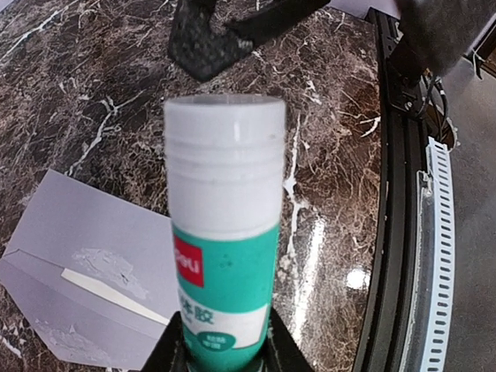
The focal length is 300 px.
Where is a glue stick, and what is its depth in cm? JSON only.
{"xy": [224, 140], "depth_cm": 4.8}
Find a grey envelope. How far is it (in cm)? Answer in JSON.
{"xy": [75, 226], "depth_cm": 27.0}
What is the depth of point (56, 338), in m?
0.196
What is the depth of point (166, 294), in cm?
24.8
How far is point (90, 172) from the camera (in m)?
0.302
